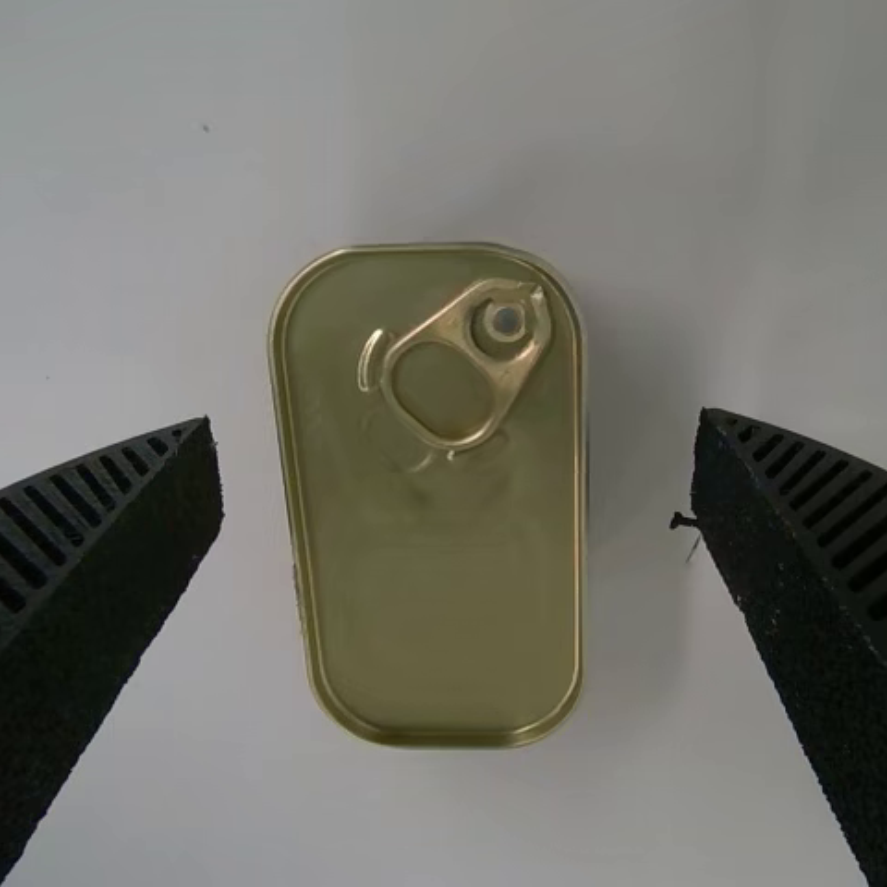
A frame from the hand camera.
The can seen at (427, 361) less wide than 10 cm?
Yes.
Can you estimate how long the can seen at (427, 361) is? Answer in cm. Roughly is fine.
10 cm.
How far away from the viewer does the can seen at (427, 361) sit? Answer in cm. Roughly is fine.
14 cm.
